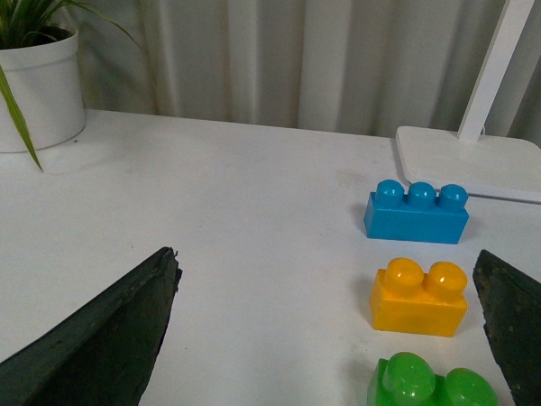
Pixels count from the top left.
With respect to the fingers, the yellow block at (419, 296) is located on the right.
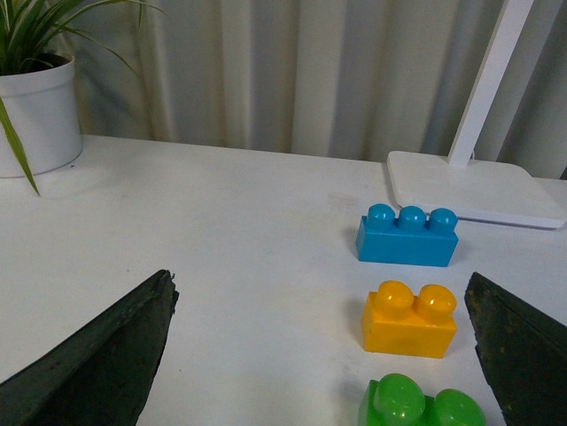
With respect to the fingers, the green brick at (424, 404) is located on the right.
